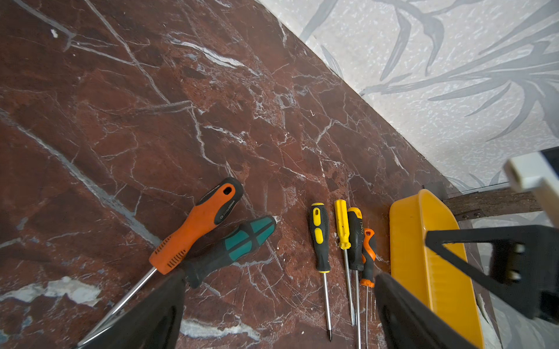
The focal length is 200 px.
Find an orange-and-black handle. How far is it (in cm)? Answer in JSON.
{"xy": [216, 204], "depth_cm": 18.6}
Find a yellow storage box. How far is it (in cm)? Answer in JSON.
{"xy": [441, 286], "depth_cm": 38.7}
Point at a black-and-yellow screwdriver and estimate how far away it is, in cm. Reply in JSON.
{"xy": [319, 227], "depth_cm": 25.9}
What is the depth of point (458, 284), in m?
0.371
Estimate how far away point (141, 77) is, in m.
0.212
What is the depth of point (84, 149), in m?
0.168
